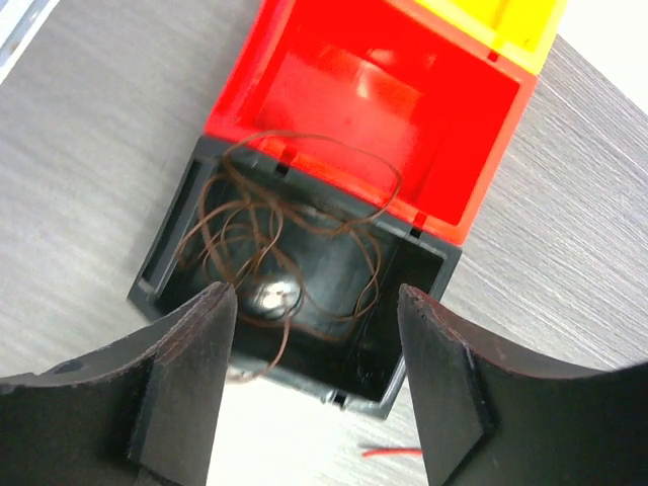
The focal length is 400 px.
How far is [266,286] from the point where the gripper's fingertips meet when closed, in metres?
0.160

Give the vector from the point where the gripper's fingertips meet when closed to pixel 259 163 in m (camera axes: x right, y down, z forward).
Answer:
(-0.033, -0.064, 0.075)

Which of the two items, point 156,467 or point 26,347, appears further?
point 26,347

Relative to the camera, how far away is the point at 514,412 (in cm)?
6.1

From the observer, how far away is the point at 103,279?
0.927ft

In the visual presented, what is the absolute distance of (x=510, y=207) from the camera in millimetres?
341

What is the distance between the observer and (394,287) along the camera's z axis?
0.297 m

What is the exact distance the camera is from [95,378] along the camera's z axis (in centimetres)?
6.2

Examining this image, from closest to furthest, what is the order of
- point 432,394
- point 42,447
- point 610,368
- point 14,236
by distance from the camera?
point 42,447 < point 432,394 < point 14,236 < point 610,368

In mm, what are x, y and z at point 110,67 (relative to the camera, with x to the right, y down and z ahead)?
(-149, -124, 274)

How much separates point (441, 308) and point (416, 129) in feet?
0.768

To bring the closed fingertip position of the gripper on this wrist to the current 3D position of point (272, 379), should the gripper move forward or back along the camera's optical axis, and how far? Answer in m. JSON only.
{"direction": "forward", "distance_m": 0.088}

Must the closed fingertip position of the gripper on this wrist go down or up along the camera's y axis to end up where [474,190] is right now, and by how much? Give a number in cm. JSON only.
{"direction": "up", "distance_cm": 5.3}

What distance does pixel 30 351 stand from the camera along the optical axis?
27.7cm

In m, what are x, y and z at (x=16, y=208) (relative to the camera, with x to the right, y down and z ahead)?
(-0.211, -0.025, 0.269)

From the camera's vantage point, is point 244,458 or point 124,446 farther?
point 244,458

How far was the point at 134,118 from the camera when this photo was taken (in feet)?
0.916

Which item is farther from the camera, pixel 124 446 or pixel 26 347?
pixel 26 347

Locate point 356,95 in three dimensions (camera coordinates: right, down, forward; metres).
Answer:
(0.025, -0.116, 0.307)

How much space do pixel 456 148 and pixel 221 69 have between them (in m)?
0.183

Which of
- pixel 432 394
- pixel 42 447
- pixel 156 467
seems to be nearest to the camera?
pixel 42 447

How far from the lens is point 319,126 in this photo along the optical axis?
0.303 meters

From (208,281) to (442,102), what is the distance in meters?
0.231

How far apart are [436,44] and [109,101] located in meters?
0.225

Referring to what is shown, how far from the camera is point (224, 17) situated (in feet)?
0.938

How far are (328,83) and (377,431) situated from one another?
11.20 inches

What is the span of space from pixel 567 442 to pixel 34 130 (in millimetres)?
332
